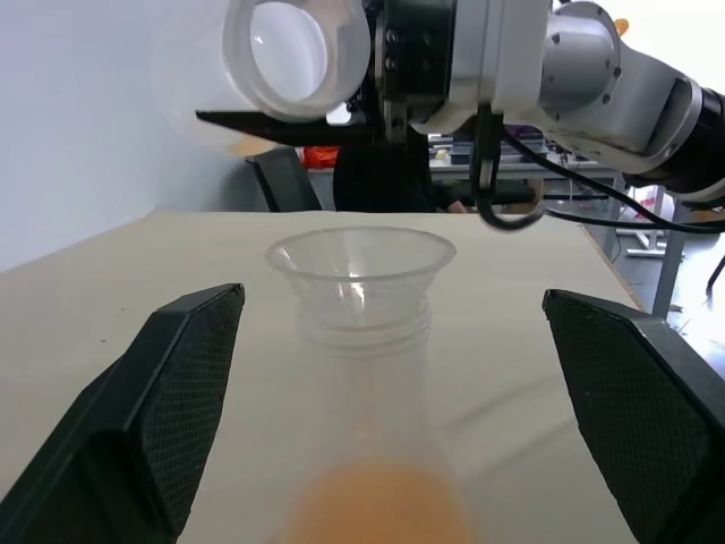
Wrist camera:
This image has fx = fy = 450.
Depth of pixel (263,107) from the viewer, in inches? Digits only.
7.3
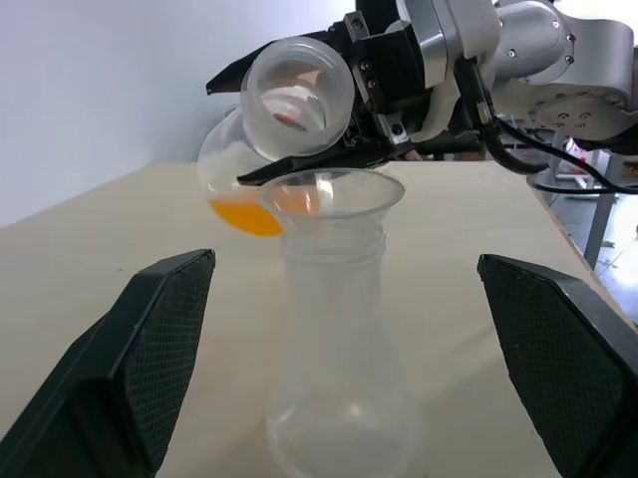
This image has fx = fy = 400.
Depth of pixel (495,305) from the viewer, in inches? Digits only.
3.7
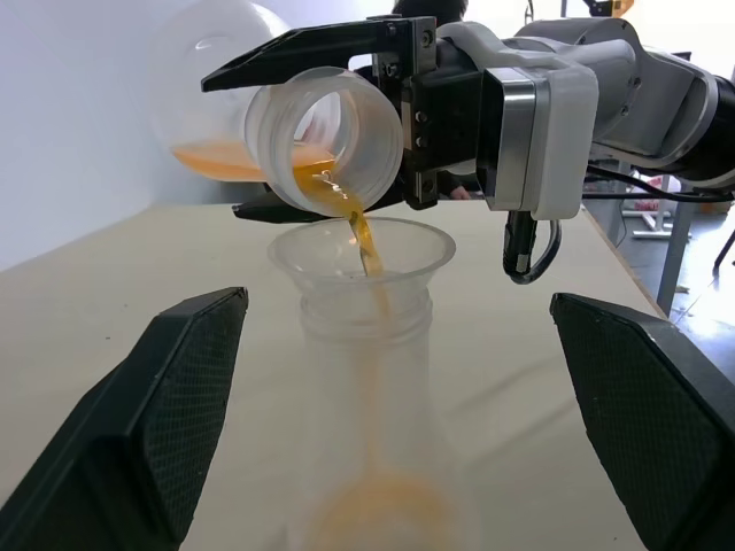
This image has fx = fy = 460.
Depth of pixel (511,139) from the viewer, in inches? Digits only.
5.4
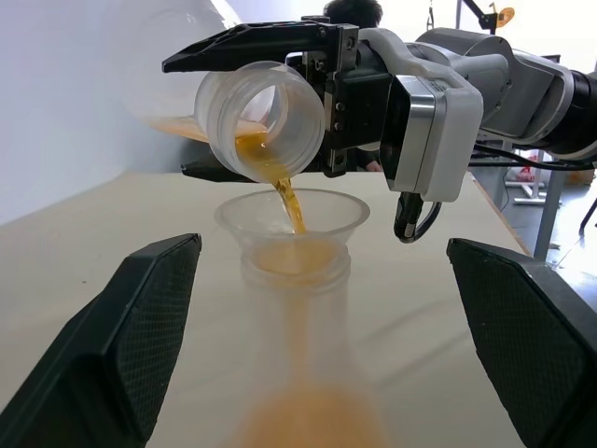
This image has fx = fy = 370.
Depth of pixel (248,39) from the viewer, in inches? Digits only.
5.7
